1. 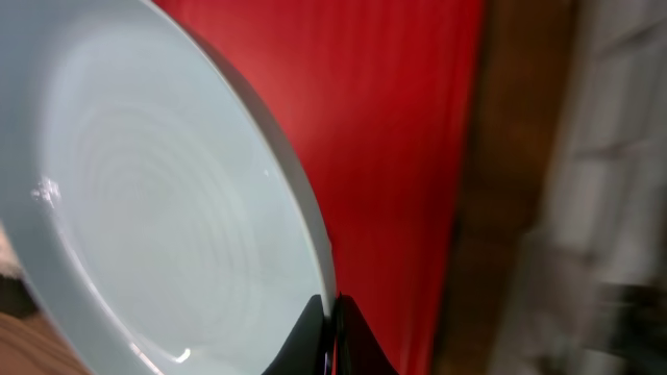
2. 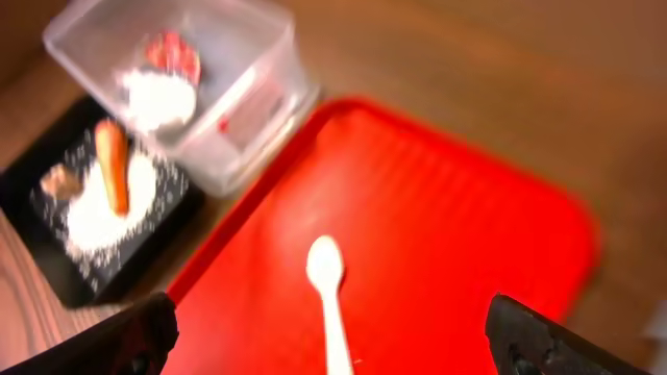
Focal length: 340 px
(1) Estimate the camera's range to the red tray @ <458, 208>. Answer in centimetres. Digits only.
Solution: 32.2
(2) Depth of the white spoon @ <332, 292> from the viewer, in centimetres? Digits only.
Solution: 32.0
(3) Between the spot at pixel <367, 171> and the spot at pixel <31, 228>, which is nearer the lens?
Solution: spot at pixel <367, 171>
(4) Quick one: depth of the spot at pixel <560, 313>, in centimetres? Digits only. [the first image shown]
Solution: 16.5
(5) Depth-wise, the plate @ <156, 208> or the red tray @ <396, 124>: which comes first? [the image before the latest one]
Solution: plate
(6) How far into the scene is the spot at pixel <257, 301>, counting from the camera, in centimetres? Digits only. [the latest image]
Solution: 33.4
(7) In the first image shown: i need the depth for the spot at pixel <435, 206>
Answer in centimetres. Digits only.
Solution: 24.3
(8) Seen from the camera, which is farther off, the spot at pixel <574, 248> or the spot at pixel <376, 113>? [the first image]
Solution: spot at pixel <376, 113>
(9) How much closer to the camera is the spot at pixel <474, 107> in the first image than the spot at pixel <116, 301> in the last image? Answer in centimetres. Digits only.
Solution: 12.9
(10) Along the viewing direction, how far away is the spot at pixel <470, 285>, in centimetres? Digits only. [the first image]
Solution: 24.1
